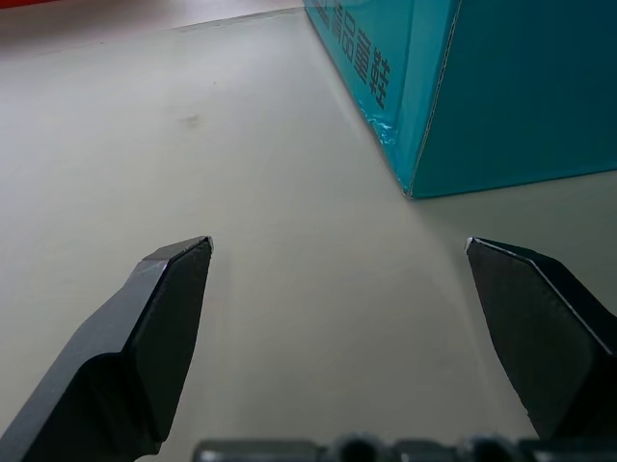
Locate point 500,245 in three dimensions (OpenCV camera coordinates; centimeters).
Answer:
(4.6, 0.3, 9.0)

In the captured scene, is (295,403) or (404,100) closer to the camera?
(295,403)

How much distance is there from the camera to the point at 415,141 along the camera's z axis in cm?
11.4

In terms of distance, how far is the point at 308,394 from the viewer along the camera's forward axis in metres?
0.087

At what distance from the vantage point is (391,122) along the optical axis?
0.133 meters

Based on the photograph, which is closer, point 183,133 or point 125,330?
point 125,330

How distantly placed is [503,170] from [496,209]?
0.045 ft

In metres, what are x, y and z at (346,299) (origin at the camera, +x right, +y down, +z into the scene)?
(0.011, 0.020, 0.109)

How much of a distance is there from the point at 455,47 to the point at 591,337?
0.232ft

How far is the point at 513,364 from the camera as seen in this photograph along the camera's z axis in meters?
0.078

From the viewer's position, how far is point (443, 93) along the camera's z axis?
3.95 inches

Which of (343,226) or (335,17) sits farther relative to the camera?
(335,17)

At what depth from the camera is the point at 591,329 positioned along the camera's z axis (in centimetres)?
6.1

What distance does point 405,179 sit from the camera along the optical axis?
13.3 cm

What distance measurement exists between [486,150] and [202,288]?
9.6 centimetres

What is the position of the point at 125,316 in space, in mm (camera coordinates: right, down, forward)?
(-31, 14, 64)

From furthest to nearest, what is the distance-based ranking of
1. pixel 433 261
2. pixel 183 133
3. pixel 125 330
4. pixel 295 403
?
pixel 183 133 → pixel 433 261 → pixel 295 403 → pixel 125 330

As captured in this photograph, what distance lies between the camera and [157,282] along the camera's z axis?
71 mm

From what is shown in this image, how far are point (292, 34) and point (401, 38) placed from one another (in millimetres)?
147

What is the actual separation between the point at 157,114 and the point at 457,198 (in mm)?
146

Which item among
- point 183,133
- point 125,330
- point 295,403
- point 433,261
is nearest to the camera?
point 125,330

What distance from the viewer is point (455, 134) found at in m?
0.112

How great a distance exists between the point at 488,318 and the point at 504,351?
0.011 metres
